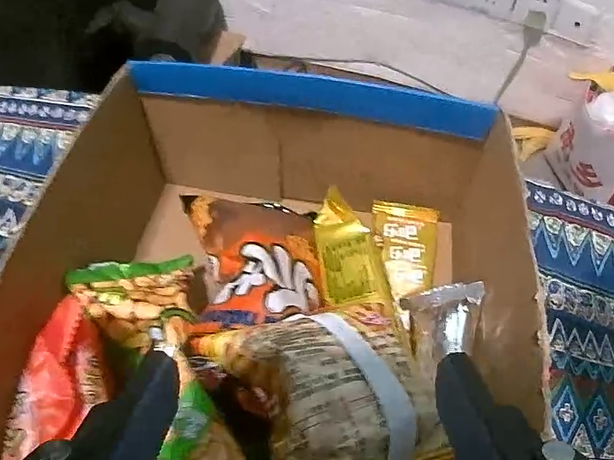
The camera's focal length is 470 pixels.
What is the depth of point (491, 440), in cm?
7.8
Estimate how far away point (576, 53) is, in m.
0.742
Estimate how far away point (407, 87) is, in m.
1.026
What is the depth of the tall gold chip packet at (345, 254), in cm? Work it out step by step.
Physical size: about 3.0 cm
Edges: (320, 263), (375, 246)
Size in pixels = sqrt((375 - 320)^2 + (263 - 246)^2) = 58 px
Distance from the camera = focal length * physical size / size in pixels = 470 * 3.0 / 58 = 24.3 cm
